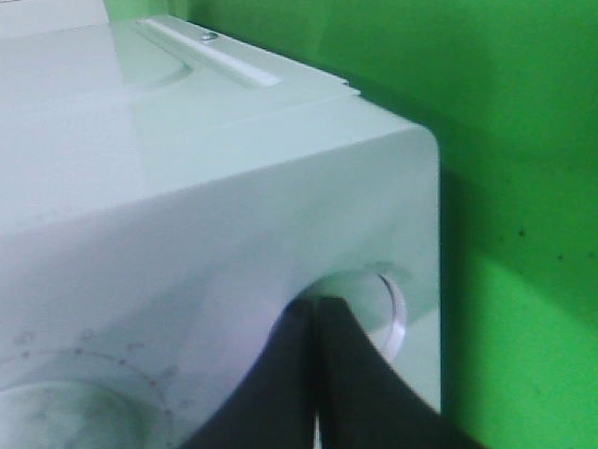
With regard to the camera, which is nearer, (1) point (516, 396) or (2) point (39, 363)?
(2) point (39, 363)

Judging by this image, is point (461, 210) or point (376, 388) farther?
point (461, 210)

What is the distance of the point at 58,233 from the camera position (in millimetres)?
93

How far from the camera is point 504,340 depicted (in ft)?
0.45

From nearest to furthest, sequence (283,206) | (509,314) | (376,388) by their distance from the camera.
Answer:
(376,388), (283,206), (509,314)

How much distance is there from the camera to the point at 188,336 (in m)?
0.11

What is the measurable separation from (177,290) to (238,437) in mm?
41

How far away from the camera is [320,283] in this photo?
118 millimetres

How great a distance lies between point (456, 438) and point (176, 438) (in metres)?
0.07

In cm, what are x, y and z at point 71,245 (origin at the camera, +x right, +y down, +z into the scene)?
(-3.9, 0.4, 9.4)

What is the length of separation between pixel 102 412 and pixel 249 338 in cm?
3.1

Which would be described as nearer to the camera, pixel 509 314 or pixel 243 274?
pixel 243 274

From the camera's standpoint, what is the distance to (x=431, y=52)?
0.13 meters

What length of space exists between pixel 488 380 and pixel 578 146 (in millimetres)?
71

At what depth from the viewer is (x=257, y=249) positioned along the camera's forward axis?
0.11 meters

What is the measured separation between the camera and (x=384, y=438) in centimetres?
7.0

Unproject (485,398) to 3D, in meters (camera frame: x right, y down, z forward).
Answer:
(0.050, 0.046, 0.150)

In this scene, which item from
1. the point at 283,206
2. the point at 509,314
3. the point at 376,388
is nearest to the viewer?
the point at 376,388

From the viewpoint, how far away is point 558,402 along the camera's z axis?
0.12 metres

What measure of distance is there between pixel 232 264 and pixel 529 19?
2.95 inches

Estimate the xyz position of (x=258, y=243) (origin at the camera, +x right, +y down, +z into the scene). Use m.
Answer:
(-0.008, 0.004, 0.109)

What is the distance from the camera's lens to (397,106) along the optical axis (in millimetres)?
150
